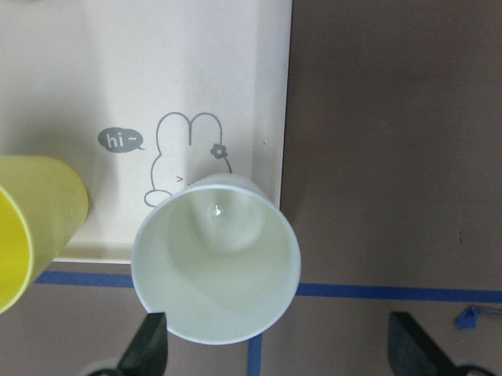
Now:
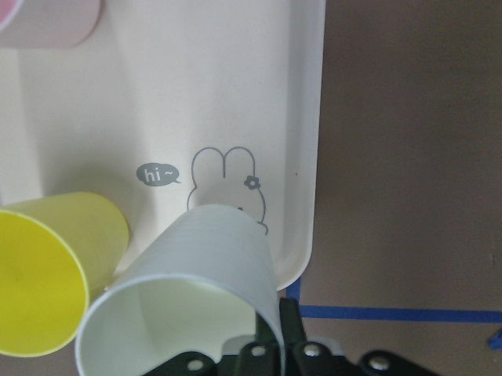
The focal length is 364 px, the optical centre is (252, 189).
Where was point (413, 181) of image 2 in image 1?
[382, 154]
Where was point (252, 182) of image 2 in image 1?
[219, 151]
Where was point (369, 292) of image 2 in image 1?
[337, 269]
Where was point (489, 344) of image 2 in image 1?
[457, 324]
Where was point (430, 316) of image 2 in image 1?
[398, 294]
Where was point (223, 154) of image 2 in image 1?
[190, 120]
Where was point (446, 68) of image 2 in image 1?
[416, 38]
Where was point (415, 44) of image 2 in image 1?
[385, 12]
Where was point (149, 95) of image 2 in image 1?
[113, 56]
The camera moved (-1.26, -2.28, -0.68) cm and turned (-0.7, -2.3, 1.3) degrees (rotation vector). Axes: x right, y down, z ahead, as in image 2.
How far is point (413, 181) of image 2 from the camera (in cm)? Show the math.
In image 1: (382, 154)
Lens distortion: small
With the camera's turn undone = (382, 154) rotated by (0.7, 2.3, -1.3) degrees = (398, 146)
Parallax in y = 146 - 181 = -35 px
Pixels from centre = 146 - 189 = -43 px
Depth = (focal length * move down - pixels from centre * move ahead) / parallax = (364 * (-2.28) - (-43) * (-0.68)) / (-35) = (-829.92 - 29.24) / (-35) = -859.16 / (-35) = 24.5 cm
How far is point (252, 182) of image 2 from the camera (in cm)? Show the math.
In image 1: (219, 151)
Lens distortion: small
With the camera's turn undone = (219, 151) rotated by (0.7, 2.3, -1.3) degrees = (233, 147)
Parallax in y = 147 - 182 = -35 px
Pixels from centre = 147 - 189 = -42 px
Depth = (focal length * move down - pixels from centre * move ahead) / parallax = (364 * (-2.28) - (-42) * (-0.68)) / (-35) = (-829.92 - 28.56) / (-35) = -858.48 / (-35) = 24.5 cm
